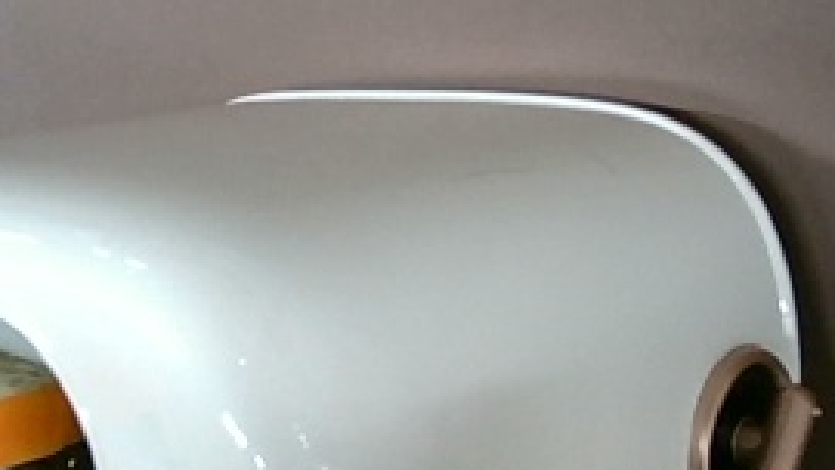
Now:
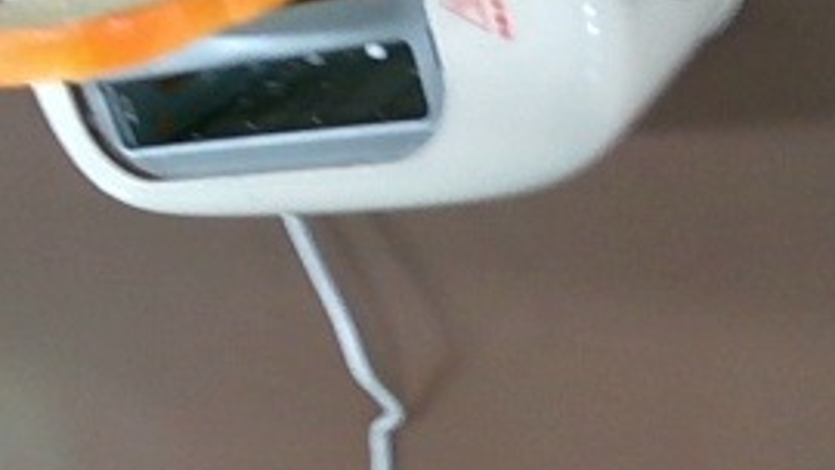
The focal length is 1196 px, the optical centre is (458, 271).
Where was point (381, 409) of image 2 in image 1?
out of view
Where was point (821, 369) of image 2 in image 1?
out of view
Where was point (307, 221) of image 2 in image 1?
out of view
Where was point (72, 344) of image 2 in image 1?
out of view
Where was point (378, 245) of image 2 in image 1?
out of view
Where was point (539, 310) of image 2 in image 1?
out of view
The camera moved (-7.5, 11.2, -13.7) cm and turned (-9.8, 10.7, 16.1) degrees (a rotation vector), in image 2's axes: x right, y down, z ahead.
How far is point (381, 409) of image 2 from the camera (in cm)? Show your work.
In image 1: out of view, so can't triangulate
Estimated depth ≈ 66.5 cm
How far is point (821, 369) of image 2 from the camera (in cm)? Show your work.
In image 1: out of view, so can't triangulate
Estimated depth ≈ 53.0 cm
